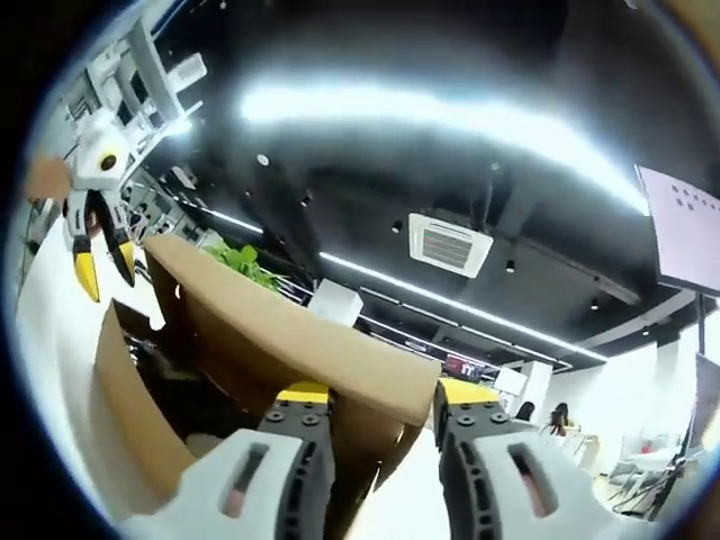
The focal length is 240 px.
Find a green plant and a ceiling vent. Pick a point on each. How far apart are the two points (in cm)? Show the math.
Green plant: pixel (241, 259), depth ≈ 67.5 cm
Ceiling vent: pixel (453, 248), depth ≈ 264.1 cm
Offset across the image ≈ 134.7 cm
Depth offset = 264.1 - 67.5 = 196.6 cm
Distance = √(offset across the image² + depth offset²) = √(134.7² + 196.6²) = 238.3 cm
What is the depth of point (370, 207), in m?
2.973
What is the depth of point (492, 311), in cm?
393.7
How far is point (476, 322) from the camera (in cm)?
452.0
